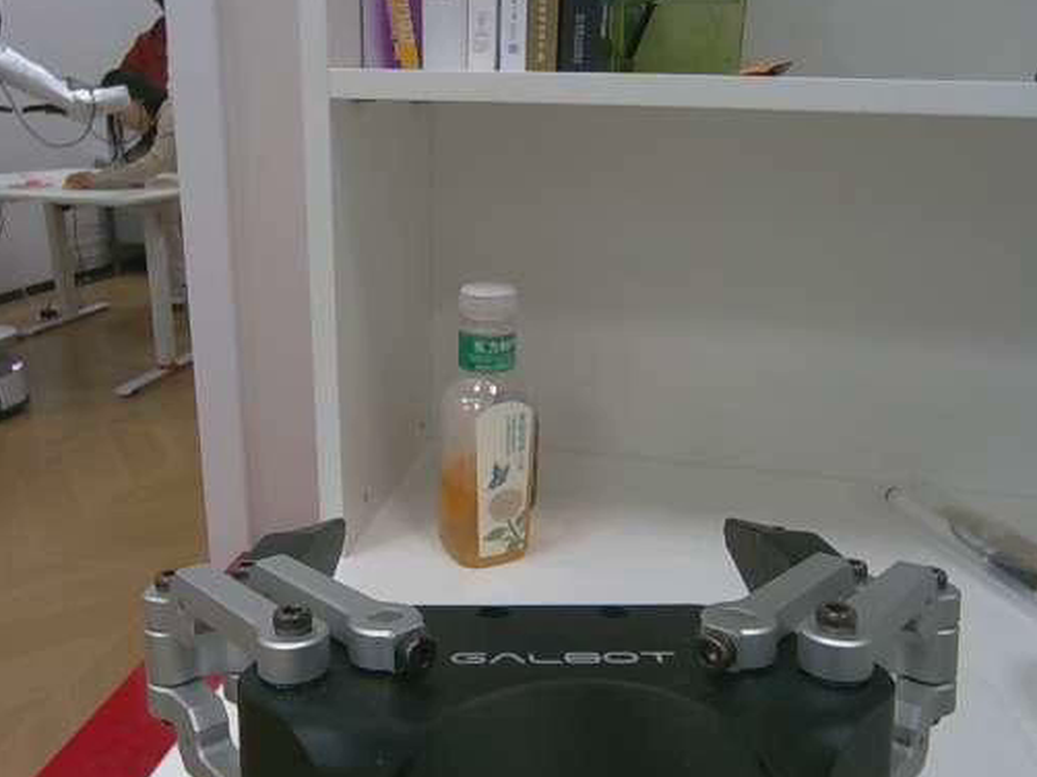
Would the bottle seen at 488,420 go between two walls 1 inch apart? True or false?
False.
How long do you think the bottle seen at 488,420 is? Use inches. Just the number.
8.1
